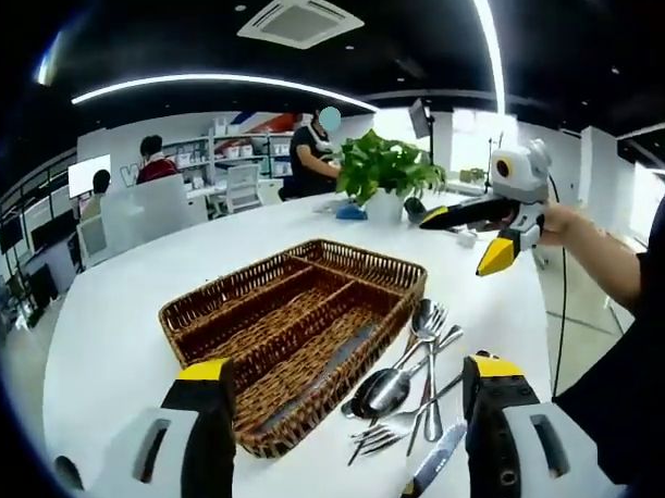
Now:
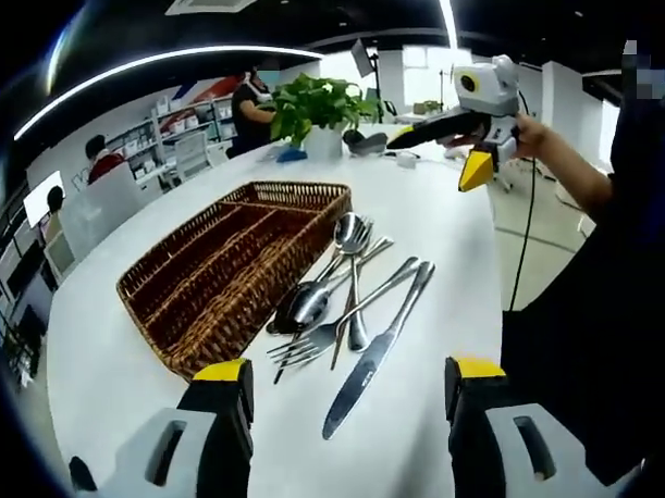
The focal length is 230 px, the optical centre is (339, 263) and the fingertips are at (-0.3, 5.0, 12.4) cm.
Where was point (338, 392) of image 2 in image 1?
[412, 478]
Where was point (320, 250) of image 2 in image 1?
[396, 333]
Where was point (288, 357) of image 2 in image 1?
[365, 441]
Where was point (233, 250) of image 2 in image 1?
[308, 318]
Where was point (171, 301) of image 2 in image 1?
[236, 362]
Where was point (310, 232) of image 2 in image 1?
[395, 316]
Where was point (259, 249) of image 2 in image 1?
[332, 320]
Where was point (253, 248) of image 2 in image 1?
[326, 318]
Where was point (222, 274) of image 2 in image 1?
[292, 341]
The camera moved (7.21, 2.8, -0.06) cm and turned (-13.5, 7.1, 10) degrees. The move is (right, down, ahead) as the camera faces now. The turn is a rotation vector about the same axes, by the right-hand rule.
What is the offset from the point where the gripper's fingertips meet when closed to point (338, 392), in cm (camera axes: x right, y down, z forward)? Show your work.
Same point in image 1: (412, 478)
Lens distortion: too large to triangulate
Estimated depth ≈ 16.8 cm
Right of the camera ≈ -0.1 cm
Down from the camera ≈ 10.5 cm
Offset = (right, down, depth) - fingertips = (-0.1, 10.5, 16.8) - (-0.3, 5.0, 12.4) = (0.2, 5.5, 4.4) cm
Would closing now pinch that exact spot? no
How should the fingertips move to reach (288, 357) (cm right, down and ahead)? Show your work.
Same point in image 1: (365, 441)
Lens distortion: too large to triangulate
Estimated depth ≈ 19.8 cm
Right of the camera ≈ -4.7 cm
Down from the camera ≈ 8.7 cm
Offset = (right, down, depth) - fingertips = (-4.7, 8.7, 19.8) - (-0.3, 5.0, 12.4) = (-4.4, 3.7, 7.4) cm
Would closing now pinch that exact spot? no
